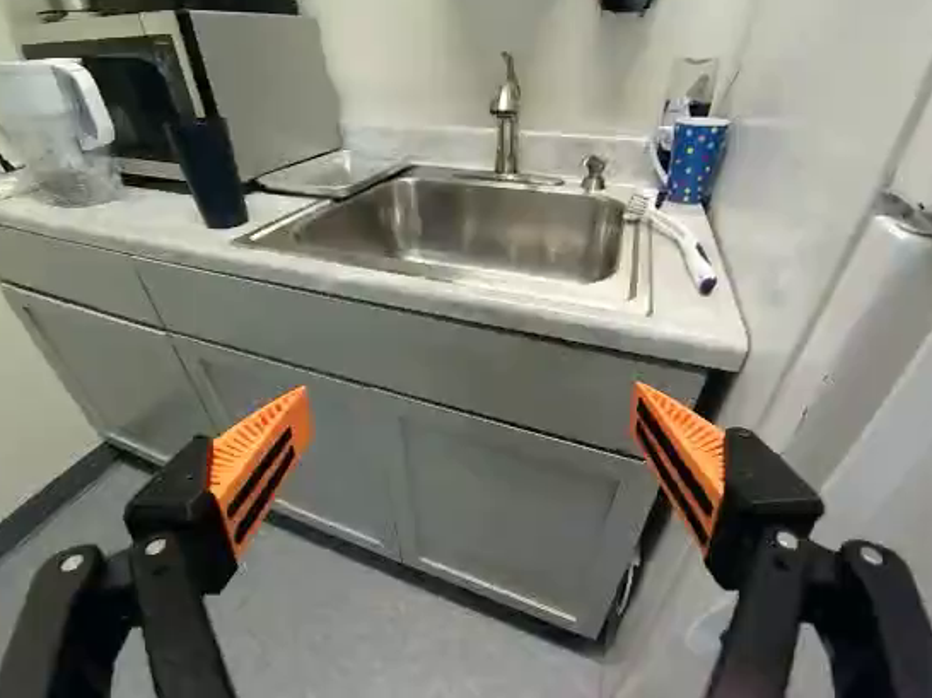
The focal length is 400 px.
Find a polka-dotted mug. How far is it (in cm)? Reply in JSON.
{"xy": [697, 135], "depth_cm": 68.4}
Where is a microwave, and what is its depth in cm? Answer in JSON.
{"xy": [173, 70], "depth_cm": 70.1}
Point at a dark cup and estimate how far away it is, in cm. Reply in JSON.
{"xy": [200, 144], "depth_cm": 59.8}
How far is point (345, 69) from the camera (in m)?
1.02
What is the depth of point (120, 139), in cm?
83.0
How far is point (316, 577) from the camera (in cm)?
94.4
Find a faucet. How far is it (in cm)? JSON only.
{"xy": [507, 99], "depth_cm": 81.6}
